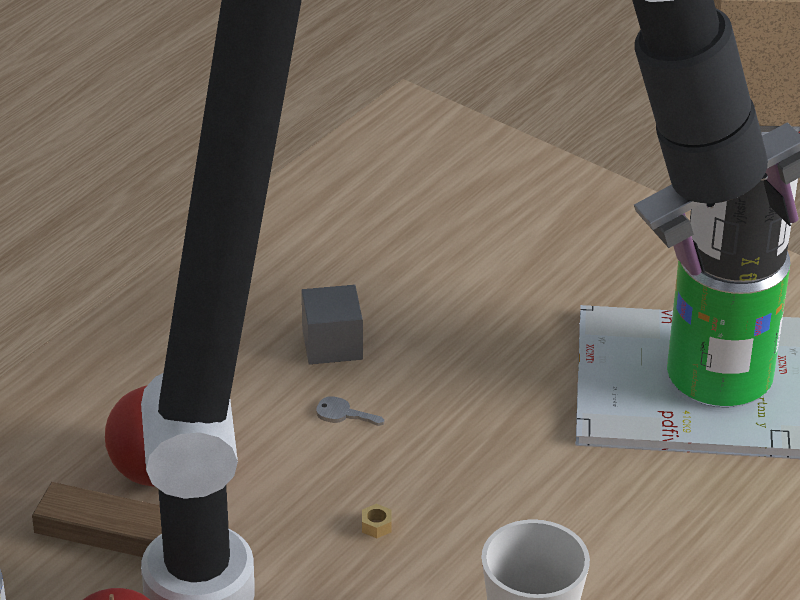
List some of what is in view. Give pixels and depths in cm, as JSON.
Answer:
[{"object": "nut", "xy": [376, 515], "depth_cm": 156.8}, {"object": "cube", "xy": [332, 324], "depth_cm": 166.6}]

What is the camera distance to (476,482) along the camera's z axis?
62.94 inches

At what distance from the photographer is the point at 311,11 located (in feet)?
12.065

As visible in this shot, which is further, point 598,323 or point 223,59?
point 598,323

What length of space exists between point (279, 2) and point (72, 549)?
480 millimetres

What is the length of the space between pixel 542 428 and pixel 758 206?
227 millimetres

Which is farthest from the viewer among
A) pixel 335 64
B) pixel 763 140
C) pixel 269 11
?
pixel 335 64

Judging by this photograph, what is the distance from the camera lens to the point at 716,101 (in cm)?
128.5

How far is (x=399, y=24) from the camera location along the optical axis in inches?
143.78

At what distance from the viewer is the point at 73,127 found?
11.287 ft

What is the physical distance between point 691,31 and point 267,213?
0.621 m

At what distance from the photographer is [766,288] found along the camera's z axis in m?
1.576

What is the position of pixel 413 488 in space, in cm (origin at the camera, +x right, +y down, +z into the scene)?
(0.9, 12.6, 159.4)

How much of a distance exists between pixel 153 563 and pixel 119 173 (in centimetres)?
191.2

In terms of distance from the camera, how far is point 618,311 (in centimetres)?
172.1

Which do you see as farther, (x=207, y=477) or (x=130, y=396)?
(x=130, y=396)

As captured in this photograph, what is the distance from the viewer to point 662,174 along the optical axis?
11.044 feet

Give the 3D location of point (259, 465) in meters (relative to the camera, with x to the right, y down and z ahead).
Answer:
(-0.095, 0.111, 1.609)
